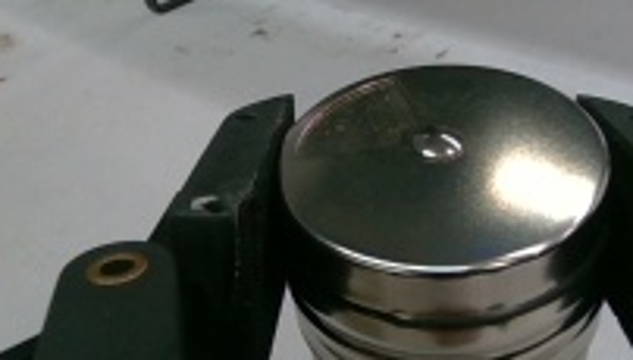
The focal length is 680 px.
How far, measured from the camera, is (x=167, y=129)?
0.971 ft

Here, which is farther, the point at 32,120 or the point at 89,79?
the point at 89,79

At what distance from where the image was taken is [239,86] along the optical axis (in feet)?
1.051

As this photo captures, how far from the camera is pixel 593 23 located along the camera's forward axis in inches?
12.87

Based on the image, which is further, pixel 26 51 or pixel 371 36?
pixel 26 51

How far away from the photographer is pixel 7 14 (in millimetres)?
433

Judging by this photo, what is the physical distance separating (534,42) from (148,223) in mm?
197

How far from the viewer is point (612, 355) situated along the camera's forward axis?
0.178m

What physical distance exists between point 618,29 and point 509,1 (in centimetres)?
6.5

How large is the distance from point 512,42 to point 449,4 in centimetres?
5.8

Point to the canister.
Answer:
(440,161)

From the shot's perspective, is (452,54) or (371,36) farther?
(371,36)

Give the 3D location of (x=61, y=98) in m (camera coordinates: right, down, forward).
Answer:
(-0.121, -0.040, 0.333)

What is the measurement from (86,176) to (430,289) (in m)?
0.234

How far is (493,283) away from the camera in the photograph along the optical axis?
0.065 m

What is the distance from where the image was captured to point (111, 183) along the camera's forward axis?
0.887 ft

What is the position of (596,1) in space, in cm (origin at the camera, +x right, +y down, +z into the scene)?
(15.0, -9.5, 34.6)

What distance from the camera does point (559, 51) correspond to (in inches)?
12.14
